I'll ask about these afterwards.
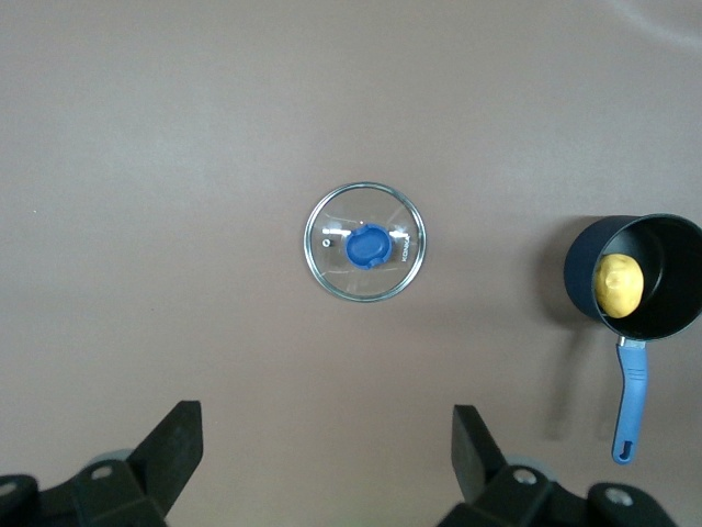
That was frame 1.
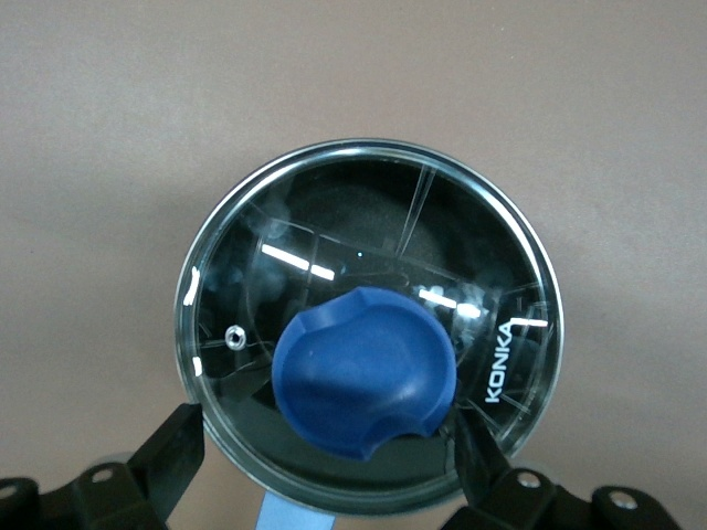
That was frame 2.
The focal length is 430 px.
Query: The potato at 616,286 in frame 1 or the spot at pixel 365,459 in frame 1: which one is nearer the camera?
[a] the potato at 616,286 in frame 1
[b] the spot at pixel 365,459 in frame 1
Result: a
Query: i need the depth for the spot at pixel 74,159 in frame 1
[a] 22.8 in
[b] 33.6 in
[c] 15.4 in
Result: a
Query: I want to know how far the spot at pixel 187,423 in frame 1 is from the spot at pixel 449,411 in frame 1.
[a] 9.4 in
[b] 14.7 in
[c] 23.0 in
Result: c
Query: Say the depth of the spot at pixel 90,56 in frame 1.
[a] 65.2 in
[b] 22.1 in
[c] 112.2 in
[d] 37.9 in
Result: b
